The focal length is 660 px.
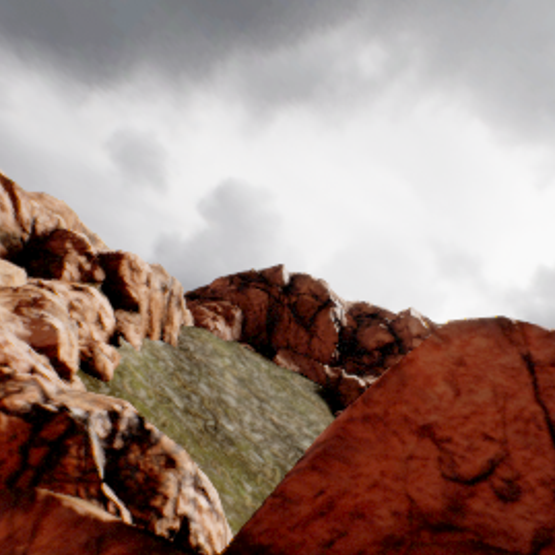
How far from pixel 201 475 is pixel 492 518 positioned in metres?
8.95

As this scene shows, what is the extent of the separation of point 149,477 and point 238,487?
2015 centimetres

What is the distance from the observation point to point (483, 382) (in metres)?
20.5

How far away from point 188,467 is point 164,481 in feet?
3.73

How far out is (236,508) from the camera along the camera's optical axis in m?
35.5

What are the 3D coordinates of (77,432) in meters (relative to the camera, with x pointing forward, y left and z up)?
(18.40, 5.39, -4.32)

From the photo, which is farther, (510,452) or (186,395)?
(186,395)

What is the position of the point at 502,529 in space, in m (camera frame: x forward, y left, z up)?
(17.75, -6.38, -7.16)

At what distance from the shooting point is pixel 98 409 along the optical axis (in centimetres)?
1994

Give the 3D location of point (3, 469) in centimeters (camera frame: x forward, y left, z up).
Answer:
(1724, 690, -497)

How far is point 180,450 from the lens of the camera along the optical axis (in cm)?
2054

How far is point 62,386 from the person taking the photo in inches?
834

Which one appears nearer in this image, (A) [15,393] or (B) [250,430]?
(A) [15,393]

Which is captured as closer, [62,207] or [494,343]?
[494,343]

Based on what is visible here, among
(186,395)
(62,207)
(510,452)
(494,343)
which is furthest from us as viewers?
(62,207)

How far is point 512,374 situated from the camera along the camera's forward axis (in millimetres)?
20662

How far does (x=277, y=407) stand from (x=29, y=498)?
40.9 metres

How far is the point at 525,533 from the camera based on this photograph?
17550 mm

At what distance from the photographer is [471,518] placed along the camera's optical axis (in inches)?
713

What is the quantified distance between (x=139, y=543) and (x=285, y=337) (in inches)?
2259

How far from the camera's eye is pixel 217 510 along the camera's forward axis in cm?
2086

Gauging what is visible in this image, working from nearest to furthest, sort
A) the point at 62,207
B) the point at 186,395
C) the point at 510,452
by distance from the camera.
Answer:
the point at 510,452, the point at 186,395, the point at 62,207

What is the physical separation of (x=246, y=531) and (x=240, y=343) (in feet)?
157
